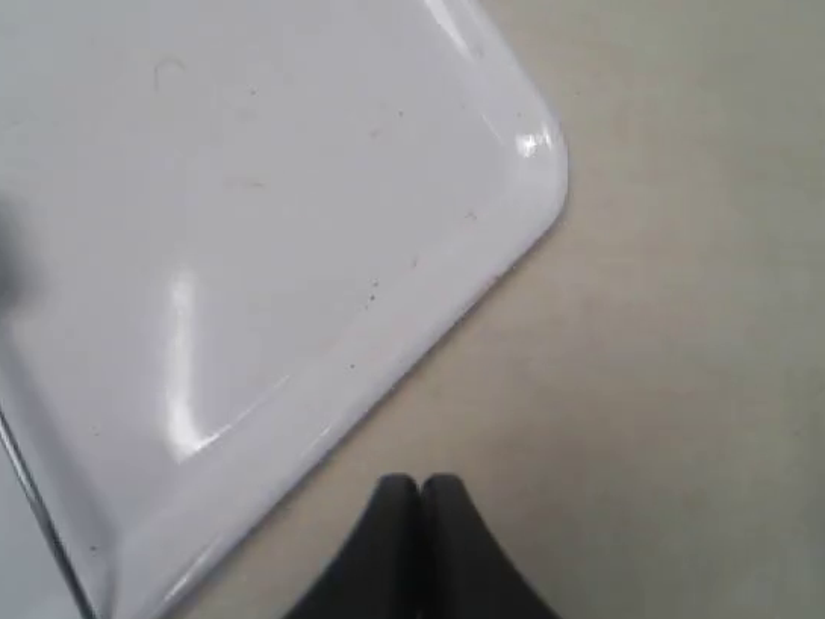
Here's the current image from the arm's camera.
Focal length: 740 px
Query: Would the skewer at (40, 500) appear on the left or right if this photo were shown unmirrored?
Result: left
Query: In the camera's view, which direction should the gripper travel to get farther from the skewer at (40, 500), right or left?
Result: right
